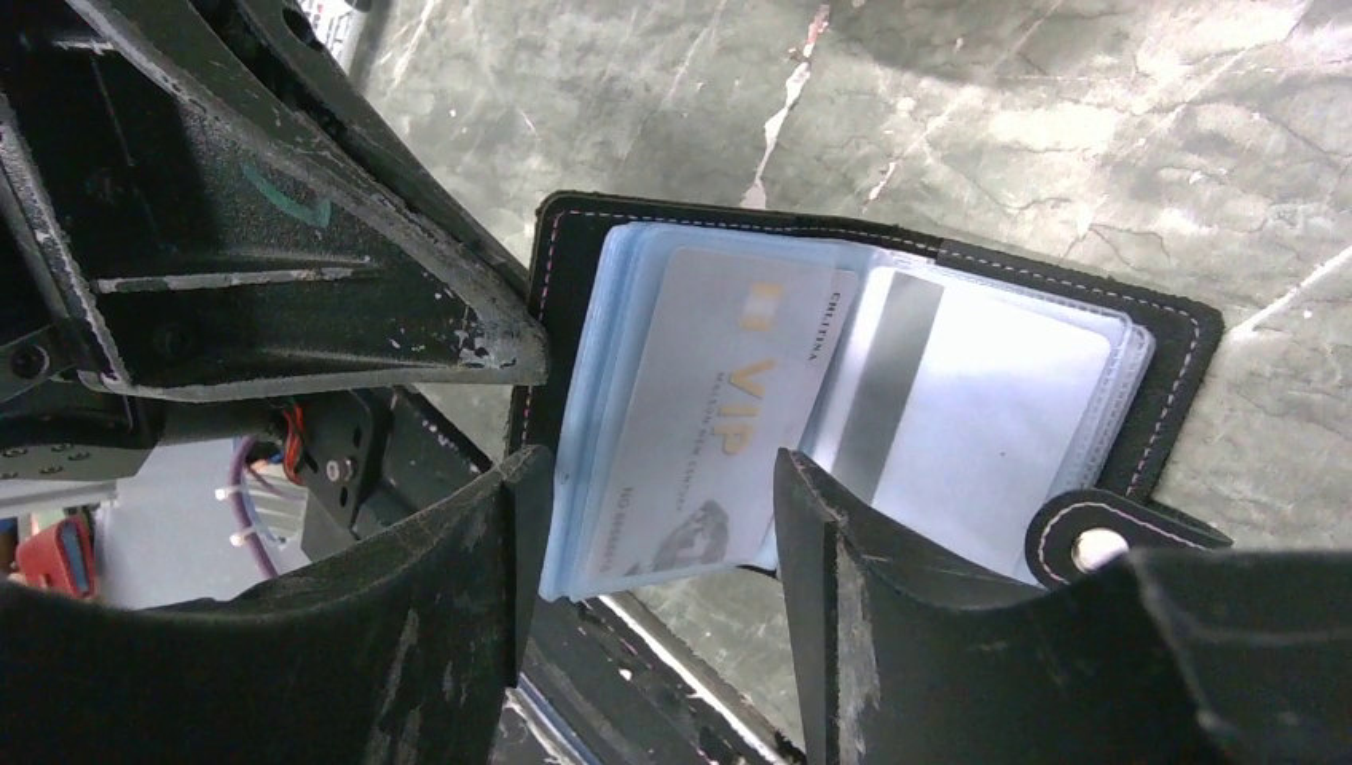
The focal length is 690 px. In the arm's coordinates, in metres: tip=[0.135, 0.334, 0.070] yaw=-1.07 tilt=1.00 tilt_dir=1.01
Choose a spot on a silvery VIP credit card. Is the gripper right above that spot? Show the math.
Silvery VIP credit card: at (748, 314)
Where the gripper would land: (712, 455)
Error right in the image ≈ 0.011 m
Error up in the image ≈ 0.033 m
Image right, in the arm's axes = (cos(yaw), sin(yaw)) = (cos(-1.07), sin(-1.07)) = (0.480, -0.877)
Image up, in the arm's axes = (-sin(yaw), cos(yaw)) = (0.877, 0.480)
Move = error right × image right + error up × image up = 0.011 × (0.480, -0.877) + 0.033 × (0.877, 0.480) = (0.034, 0.006) m
Goal = tip + move = (0.135, 0.334) + (0.034, 0.006) = (0.169, 0.340) m
Length of the move = √(0.034² + 0.006²) = 0.035 m
Lined up (within 0.02 m)? 0.035 ≥ 0.02, so no
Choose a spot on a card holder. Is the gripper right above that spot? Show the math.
Card holder: at (579, 215)
Where the gripper would land: (712, 455)
Error right in the image ≈ -0.005 m
Error up in the image ≈ 0.052 m
Image right, in the arm's axes = (cos(yaw), sin(yaw)) = (cos(-1.07), sin(-1.07)) = (0.480, -0.877)
Image up, in the arm's axes = (-sin(yaw), cos(yaw)) = (0.877, 0.480)
Move = error right × image right + error up × image up = -0.005 × (0.480, -0.877) + 0.052 × (0.877, 0.480) = (0.043, 0.029) m
Goal = tip + move = (0.135, 0.334) + (0.043, 0.029) = (0.178, 0.363) m
Length of the move = √(0.043² + 0.029²) = 0.052 m
Lined up (within 0.02 m)? 0.052 ≥ 0.02, so no
